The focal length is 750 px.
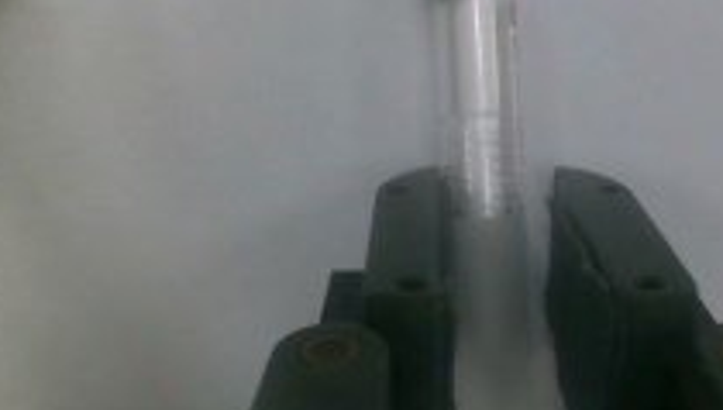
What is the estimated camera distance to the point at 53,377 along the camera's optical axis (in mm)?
115

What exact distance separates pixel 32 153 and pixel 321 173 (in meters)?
0.04

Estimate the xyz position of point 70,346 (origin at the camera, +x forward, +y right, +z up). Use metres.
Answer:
(0.115, -0.043, -0.021)

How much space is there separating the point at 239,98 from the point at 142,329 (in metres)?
0.04

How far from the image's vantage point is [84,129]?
0.375 ft

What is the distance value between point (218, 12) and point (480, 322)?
0.195ft

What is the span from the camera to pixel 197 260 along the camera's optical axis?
11.3 centimetres

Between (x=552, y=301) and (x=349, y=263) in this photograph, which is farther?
(x=349, y=263)

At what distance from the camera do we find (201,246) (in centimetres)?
11.3

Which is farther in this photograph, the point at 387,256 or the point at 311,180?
the point at 311,180

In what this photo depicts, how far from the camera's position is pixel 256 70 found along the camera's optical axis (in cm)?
11.2

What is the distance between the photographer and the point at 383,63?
0.360ft

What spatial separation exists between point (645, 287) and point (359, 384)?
0.03m

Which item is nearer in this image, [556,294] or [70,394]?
[556,294]

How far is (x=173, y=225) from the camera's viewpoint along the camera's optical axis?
113mm

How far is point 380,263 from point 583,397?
0.03m

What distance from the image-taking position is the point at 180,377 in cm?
11.4

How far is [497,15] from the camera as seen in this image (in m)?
0.11

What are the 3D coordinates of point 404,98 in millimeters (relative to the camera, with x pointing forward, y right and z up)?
(109, 6, 16)

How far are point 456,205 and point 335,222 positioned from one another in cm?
2.5

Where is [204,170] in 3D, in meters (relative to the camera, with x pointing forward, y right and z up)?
(0.113, -0.023, 0.005)
